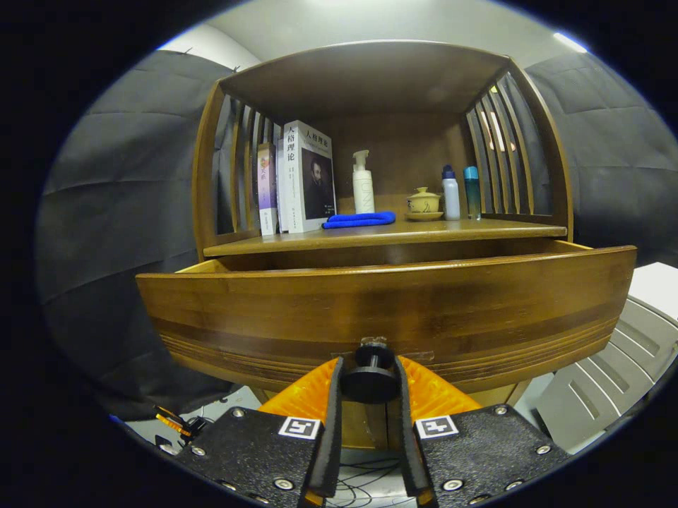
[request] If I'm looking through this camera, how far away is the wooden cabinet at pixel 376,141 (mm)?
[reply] 543
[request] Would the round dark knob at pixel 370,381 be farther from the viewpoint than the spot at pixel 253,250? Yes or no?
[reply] No.
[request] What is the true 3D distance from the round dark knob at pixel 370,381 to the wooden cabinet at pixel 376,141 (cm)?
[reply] 61.3
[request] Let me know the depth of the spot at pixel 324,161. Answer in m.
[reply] 0.493
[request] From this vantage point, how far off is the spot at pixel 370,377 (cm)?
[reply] 11.0
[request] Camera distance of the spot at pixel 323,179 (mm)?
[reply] 489
